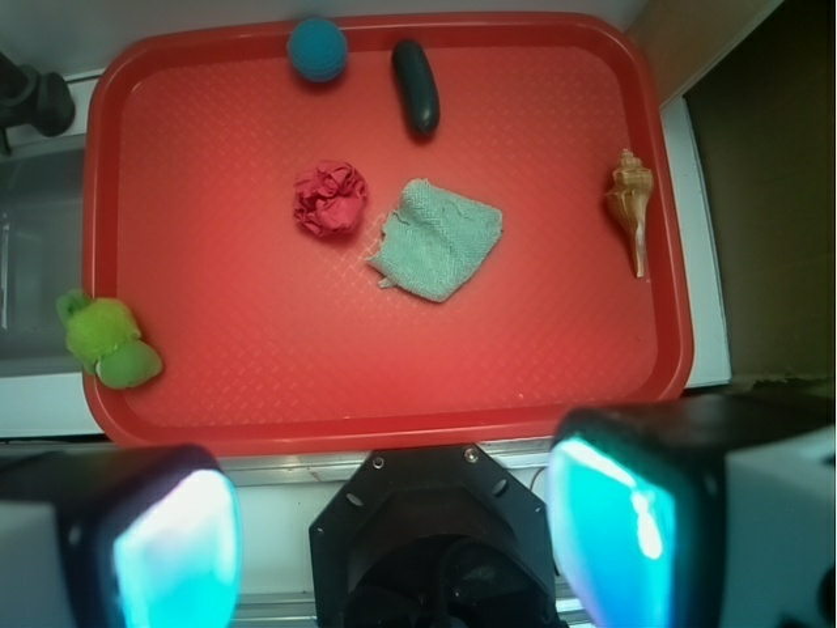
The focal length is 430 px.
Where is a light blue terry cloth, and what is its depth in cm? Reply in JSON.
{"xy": [436, 240], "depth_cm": 29.7}
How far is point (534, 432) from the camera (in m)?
0.281
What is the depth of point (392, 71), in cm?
31.8
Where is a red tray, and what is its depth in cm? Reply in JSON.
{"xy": [392, 420], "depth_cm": 29.1}
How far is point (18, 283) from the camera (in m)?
0.307
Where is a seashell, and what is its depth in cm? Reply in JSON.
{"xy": [632, 207], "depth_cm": 29.2}
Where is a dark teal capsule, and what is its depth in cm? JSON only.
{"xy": [416, 88], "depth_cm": 29.8}
